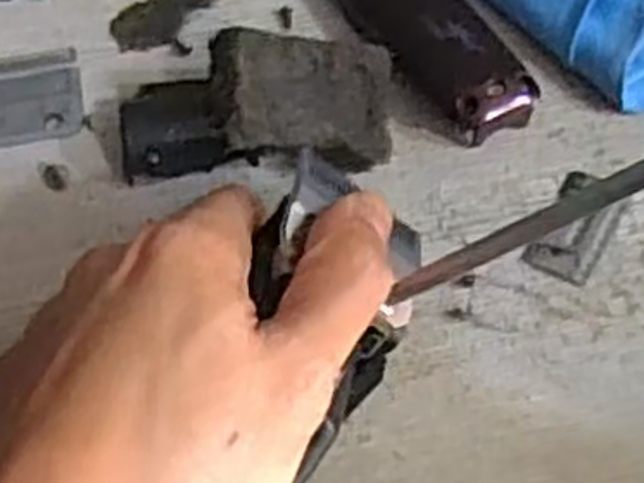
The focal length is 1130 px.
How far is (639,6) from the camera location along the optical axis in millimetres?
391

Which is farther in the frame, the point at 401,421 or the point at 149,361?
the point at 401,421

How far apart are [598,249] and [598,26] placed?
8.2 cm

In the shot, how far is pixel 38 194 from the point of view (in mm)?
384

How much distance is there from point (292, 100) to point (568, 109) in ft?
0.324

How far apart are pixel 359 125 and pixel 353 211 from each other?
88mm

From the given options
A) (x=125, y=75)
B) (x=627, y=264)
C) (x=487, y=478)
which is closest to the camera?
(x=487, y=478)

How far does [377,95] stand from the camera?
0.384 m

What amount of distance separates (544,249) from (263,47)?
0.373 feet

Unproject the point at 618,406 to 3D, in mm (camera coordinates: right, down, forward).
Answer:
(88, 49, 338)

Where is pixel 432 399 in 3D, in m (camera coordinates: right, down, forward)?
(0.033, 0.047, 0.340)

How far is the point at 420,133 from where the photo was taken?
1.287 ft

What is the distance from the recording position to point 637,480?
0.324 metres

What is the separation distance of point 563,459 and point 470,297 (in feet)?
0.189

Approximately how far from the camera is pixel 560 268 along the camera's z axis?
361 mm

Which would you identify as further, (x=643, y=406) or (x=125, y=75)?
(x=125, y=75)

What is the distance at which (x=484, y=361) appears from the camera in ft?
1.135

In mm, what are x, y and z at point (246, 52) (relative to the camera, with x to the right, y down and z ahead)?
(-25, -63, 373)

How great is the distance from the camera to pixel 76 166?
39.0 centimetres

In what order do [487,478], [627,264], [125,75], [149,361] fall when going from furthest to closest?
[125,75]
[627,264]
[487,478]
[149,361]

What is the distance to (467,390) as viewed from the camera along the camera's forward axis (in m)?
0.341

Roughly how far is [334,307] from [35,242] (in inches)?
5.59

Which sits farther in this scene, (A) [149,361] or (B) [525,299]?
(B) [525,299]
